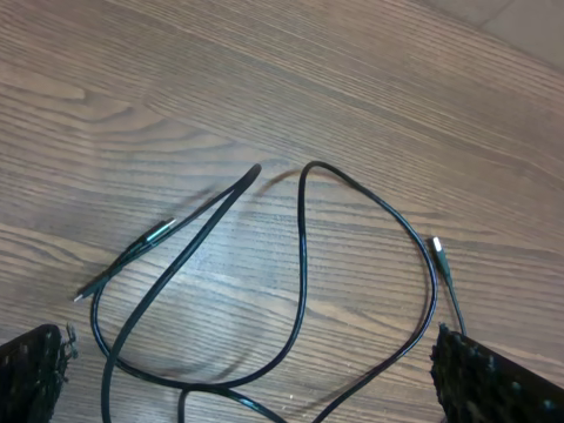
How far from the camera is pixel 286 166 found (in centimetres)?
36.4

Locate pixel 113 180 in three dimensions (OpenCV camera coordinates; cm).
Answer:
(-13.8, -2.6, 30.4)

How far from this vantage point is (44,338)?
0.08m

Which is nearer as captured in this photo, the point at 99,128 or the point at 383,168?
the point at 99,128

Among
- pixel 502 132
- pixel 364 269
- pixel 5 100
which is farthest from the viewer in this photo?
pixel 502 132

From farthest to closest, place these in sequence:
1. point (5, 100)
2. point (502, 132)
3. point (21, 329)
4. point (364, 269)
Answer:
point (502, 132)
point (364, 269)
point (5, 100)
point (21, 329)

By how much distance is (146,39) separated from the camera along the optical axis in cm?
33.6

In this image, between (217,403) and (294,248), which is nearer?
(217,403)

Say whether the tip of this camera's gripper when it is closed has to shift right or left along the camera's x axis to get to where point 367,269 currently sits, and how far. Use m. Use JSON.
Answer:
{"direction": "right", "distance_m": 0.089}

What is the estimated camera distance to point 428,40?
462 millimetres

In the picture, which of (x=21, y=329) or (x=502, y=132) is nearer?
(x=21, y=329)

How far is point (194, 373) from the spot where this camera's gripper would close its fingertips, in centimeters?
23.5

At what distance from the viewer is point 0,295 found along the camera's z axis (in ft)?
0.86

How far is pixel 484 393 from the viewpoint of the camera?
0.257 feet

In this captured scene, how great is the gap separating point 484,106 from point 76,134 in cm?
45.1

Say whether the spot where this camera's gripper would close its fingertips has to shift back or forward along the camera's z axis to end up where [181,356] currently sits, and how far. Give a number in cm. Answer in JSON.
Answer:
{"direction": "forward", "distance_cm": 20.4}

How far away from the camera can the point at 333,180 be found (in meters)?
0.38

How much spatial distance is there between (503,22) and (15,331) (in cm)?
60.6

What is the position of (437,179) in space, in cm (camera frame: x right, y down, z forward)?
(16.8, -3.5, 42.8)

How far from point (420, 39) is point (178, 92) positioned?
296 mm

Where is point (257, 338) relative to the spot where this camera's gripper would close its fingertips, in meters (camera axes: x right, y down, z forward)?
(-0.013, 0.075, 0.229)

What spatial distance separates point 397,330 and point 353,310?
5.2 cm

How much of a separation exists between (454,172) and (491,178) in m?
0.06

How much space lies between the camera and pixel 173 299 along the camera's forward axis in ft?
1.00

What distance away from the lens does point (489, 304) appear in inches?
16.61

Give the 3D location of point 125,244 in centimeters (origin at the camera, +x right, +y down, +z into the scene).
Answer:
(-12.6, 2.7, 29.8)

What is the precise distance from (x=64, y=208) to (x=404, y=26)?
413 mm
